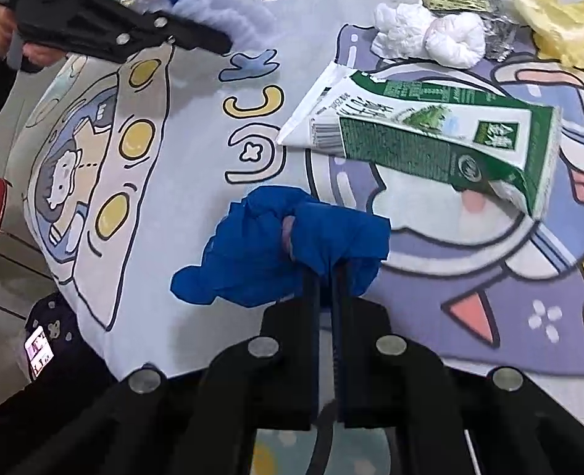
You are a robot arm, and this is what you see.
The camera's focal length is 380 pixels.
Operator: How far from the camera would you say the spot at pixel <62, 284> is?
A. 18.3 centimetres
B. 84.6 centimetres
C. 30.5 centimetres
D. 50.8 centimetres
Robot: C
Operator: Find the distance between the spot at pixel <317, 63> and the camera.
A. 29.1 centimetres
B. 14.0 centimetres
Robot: A
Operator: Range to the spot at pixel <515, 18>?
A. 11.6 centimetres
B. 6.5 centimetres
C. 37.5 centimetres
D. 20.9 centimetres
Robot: D
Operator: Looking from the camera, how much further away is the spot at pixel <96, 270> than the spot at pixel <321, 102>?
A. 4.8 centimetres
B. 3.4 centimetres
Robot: A
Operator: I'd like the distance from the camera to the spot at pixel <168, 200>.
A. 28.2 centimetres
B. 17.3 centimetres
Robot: A
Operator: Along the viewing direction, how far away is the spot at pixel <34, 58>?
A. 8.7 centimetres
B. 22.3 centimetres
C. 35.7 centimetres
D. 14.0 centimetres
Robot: B
